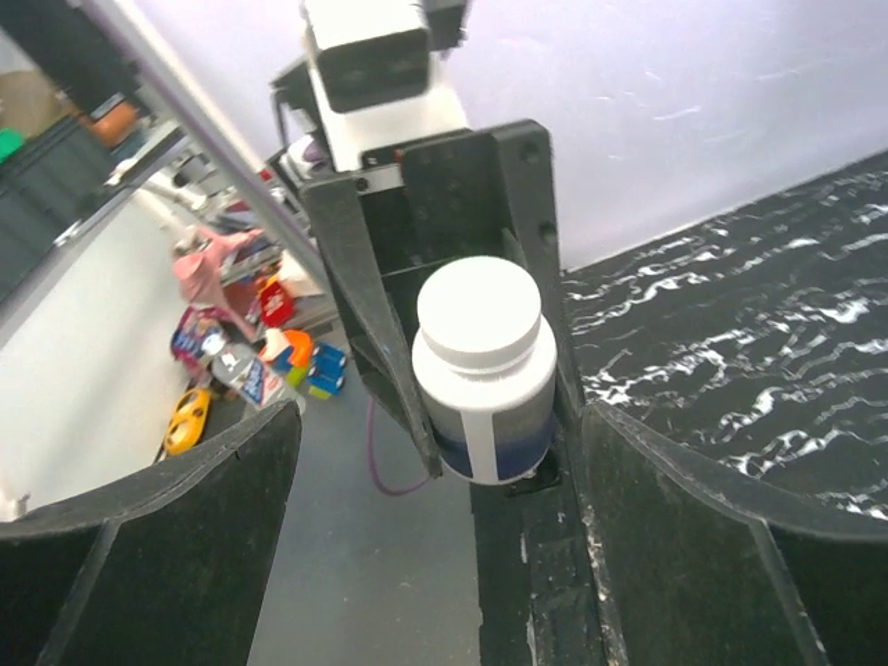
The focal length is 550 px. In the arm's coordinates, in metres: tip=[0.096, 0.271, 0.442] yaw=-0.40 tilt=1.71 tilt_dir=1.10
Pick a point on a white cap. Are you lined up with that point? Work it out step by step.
White cap: at (479, 304)
Spot straight below the gripper: below the image
Gap right in the image ≈ 0.015 m
Gap up in the image ≈ 0.036 m
Image right, in the arm's axes = (cos(yaw), sin(yaw)) = (cos(-0.40), sin(-0.40)) = (0.921, -0.389)
Image up, in the arm's axes = (-sin(yaw), cos(yaw)) = (0.389, 0.921)
Move = gap right · image right + gap up · image up = 0.015 · (0.921, -0.389) + 0.036 · (0.389, 0.921) = (0.028, 0.027) m
New position = tip + move = (0.096, 0.271) + (0.028, 0.027) = (0.124, 0.298) m
Distance to move = √(0.028² + 0.027²) = 0.039 m
Lined up (within 0.02 m)? 0.039 ≥ 0.02, so no
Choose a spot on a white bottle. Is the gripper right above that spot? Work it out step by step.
White bottle: at (486, 354)
Spot straight below the gripper: below the image
Gap right in the image ≈ 0.014 m
Gap up in the image ≈ 0.018 m
Image right, in the arm's axes = (cos(yaw), sin(yaw)) = (cos(-0.40), sin(-0.40)) = (0.921, -0.389)
Image up, in the arm's axes = (-sin(yaw), cos(yaw)) = (0.389, 0.921)
Move = gap right · image right + gap up · image up = 0.014 · (0.921, -0.389) + 0.018 · (0.389, 0.921) = (0.020, 0.011) m
New position = tip + move = (0.096, 0.271) + (0.020, 0.011) = (0.116, 0.282) m
Distance to move = √(0.020² + 0.011²) = 0.023 m
Lined up (within 0.02 m)? 0.023 ≥ 0.02, so no
